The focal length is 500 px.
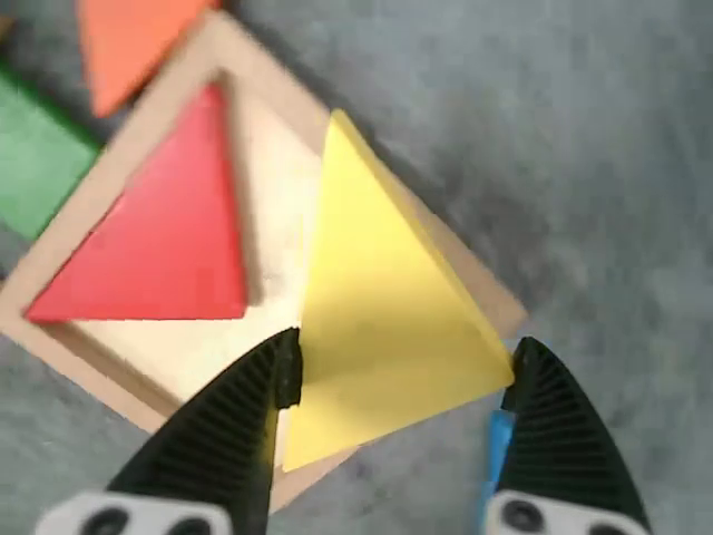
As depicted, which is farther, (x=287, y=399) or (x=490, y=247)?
(x=490, y=247)

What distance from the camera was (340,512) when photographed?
201 mm

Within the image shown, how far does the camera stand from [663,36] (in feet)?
0.451

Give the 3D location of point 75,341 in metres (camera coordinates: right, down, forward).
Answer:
(-0.094, 0.024, 0.163)

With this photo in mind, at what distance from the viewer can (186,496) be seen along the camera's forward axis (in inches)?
3.08

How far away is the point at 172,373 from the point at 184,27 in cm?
10.9

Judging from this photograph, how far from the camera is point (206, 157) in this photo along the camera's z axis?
5.43 inches

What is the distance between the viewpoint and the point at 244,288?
6.09 inches

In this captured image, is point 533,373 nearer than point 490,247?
Yes

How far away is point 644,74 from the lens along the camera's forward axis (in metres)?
0.141

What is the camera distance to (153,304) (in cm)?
15.4

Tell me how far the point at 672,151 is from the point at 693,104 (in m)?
0.014

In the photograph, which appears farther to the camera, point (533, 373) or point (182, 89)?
point (182, 89)

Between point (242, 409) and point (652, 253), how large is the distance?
0.135 meters

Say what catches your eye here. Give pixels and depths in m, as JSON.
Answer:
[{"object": "red triangle", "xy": [168, 234], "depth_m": 0.146}, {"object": "yellow triangle", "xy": [379, 280], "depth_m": 0.111}, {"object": "tray", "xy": [280, 73], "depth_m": 0.131}]

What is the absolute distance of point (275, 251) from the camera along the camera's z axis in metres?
0.156

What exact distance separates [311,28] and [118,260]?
0.282ft

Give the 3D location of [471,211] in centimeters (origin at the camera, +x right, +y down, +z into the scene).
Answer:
(3.2, -1.7, 15.4)
